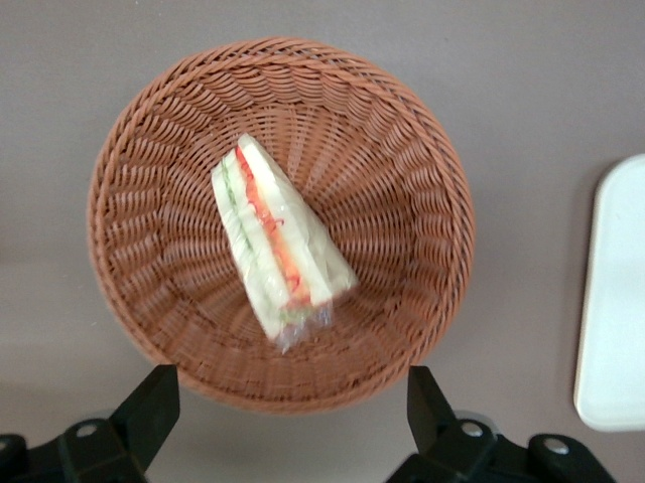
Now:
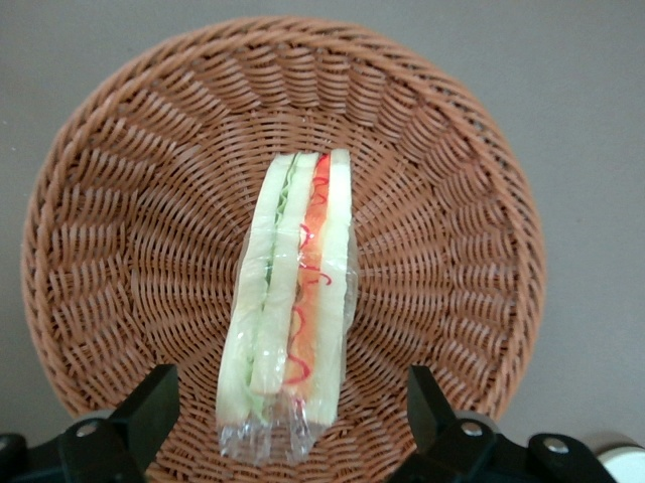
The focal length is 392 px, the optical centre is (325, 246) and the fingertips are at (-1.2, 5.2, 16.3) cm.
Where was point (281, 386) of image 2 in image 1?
[290, 297]
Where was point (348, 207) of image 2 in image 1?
[268, 169]
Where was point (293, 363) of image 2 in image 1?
[290, 281]
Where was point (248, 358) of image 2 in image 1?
[264, 296]
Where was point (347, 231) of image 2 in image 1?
[276, 185]
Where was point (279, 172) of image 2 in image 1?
[219, 179]
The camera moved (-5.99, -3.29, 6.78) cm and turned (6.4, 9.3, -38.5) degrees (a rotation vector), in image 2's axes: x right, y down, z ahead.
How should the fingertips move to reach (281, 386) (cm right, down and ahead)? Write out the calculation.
Match in image 1: (290, 297)
Lens distortion: small
Corrected for the turn = (290, 297) rotated by (-6.4, -9.3, 38.5) degrees = (188, 285)
Parallax in y = 285 - 386 = -101 px
Pixels from centre = 285 - 246 = 39 px
Depth = (focal length * move down - pixels from centre * move ahead) / parallax = (392 * (-3.29) - 39 * 6.78) / (-101) = (-1289.68 - 264.42) / (-101) = -1554.1 / (-101) = 15.4 cm
Right of the camera = (x - centre x) * depth / focal length = (281 - 325) * 15.4 / 392 = -1.7 cm
Down from the camera = (y - centre y) * depth / focal length = (386 - 246) * 15.4 / 392 = 5.5 cm
From the fingertips = (right, down, depth) - fingertips = (-1.7, 5.5, 15.4) - (-1.2, 5.2, 16.3) = (-0.5, 0.3, -0.9) cm
If I closed now, would that point be between the fingertips? yes
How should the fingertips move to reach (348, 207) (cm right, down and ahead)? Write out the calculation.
Match in image 1: (268, 169)
Lens distortion: small
Corrected for the turn = (268, 169) rotated by (-6.4, -9.3, 38.5) degrees = (255, 170)
Parallax in x = 255 - 348 = -93 px
Pixels from centre = 255 - 325 = -70 px
Depth = (focal length * move right - pixels from centre * move ahead) / parallax = (392 * (-5.99) - (-70) * 6.78) / (-93) = (-2348.08 - (-474.6)) / (-93) = -1873.48 / (-93) = 20.1 cm
Right of the camera = (x - centre x) * depth / focal length = (348 - 325) * 20.1 / 392 = 1.2 cm
Down from the camera = (y - centre y) * depth / focal length = (207 - 246) * 20.1 / 392 = -2.0 cm
From the fingertips = (right, down, depth) - fingertips = (1.2, -2.0, 20.1) - (-1.2, 5.2, 16.3) = (2.4, -7.2, 3.8) cm
If I closed now, would that point be between the fingertips? no
